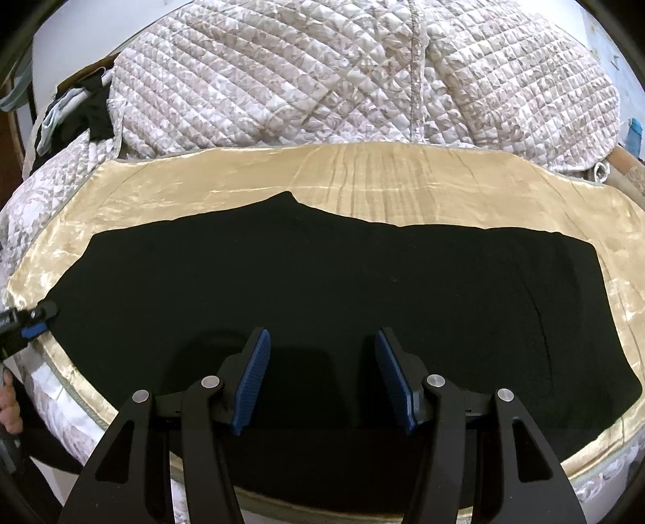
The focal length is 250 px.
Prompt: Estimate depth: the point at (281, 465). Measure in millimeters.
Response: 83

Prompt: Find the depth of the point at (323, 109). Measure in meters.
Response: 0.404

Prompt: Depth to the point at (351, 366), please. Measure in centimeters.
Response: 11.8

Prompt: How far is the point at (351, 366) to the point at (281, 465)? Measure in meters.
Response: 0.060

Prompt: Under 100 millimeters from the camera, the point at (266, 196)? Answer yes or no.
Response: no

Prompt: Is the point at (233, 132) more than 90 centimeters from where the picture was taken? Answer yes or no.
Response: no

